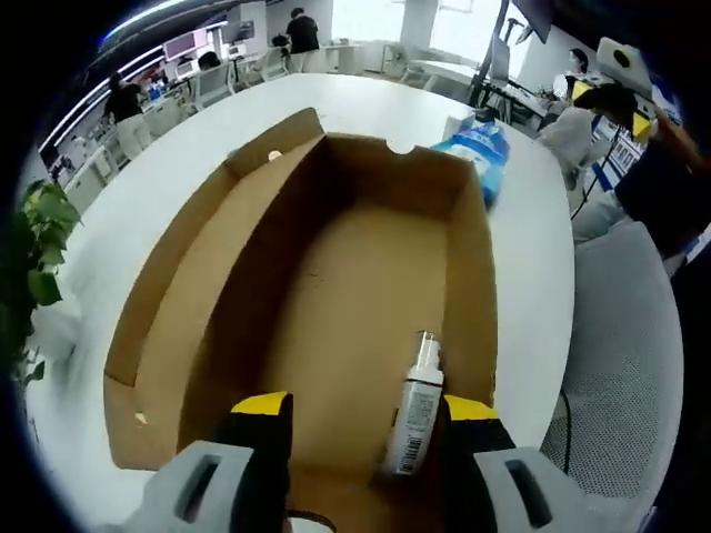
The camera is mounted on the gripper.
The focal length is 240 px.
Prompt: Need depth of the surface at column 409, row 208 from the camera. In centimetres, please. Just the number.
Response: 25.3

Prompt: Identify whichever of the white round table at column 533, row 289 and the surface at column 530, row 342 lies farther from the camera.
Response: white round table at column 533, row 289

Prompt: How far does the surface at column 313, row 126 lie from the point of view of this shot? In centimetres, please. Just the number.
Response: 19.3

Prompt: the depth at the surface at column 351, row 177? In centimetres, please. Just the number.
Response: 23.1

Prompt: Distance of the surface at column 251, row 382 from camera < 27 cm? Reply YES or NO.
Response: YES

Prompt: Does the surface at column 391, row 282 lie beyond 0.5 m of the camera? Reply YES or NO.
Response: NO

